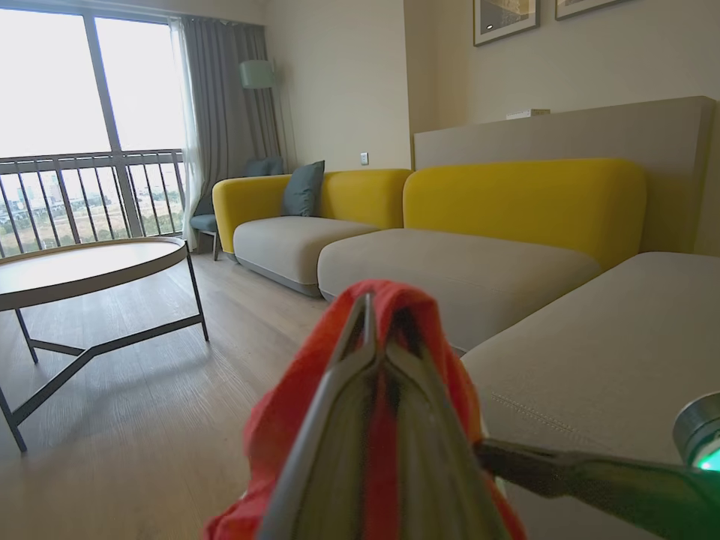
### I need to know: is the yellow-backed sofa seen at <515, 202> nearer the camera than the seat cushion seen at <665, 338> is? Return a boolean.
false

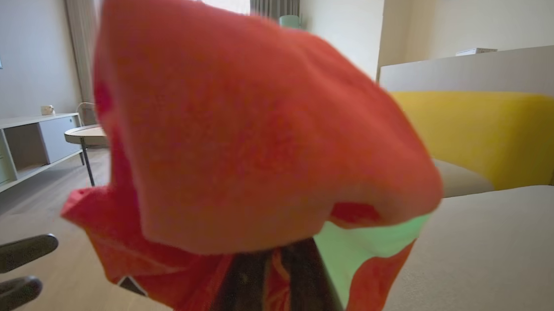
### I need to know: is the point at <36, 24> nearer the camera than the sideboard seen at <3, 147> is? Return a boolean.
false

